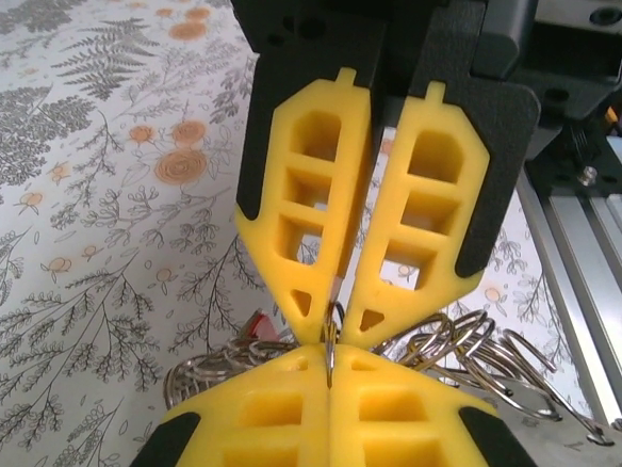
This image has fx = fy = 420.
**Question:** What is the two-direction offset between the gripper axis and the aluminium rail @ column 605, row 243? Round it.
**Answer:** 19 cm right / 7 cm down

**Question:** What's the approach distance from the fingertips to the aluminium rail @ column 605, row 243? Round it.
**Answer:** 17 cm

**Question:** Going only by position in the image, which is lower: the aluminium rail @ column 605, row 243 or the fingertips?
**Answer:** the fingertips

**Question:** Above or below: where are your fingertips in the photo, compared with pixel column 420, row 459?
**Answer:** above

